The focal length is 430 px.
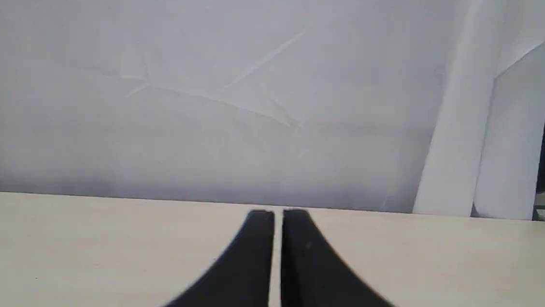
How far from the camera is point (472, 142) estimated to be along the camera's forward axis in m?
0.678

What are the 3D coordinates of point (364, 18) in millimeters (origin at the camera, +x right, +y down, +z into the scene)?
(139, -204, 654)

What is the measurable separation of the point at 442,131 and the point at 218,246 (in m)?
0.392

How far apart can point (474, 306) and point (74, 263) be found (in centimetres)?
46.6

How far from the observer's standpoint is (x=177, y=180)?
2.412ft

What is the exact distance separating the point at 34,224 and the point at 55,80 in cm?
22.6

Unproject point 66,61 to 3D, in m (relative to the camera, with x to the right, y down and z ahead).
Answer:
(-0.317, -0.141, 0.667)

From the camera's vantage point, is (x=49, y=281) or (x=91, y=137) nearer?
(x=49, y=281)

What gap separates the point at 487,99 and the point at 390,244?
10.35 inches

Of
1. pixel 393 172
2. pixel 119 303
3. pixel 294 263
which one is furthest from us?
pixel 393 172

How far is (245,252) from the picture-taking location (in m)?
0.090

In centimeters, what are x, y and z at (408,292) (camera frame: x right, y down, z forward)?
(15.9, 16.3, 51.4)

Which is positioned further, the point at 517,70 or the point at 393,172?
the point at 393,172

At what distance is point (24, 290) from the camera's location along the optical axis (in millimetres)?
461

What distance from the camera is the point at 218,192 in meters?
0.745

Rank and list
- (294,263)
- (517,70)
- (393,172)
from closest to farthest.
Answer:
(294,263), (517,70), (393,172)

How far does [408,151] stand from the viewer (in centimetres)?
72.5

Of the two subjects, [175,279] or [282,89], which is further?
[282,89]

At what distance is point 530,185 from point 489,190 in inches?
2.46

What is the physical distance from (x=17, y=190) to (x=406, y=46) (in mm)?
678

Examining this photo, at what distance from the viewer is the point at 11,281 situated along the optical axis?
475 mm

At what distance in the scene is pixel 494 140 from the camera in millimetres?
679

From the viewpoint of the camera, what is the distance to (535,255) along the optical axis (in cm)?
62.2
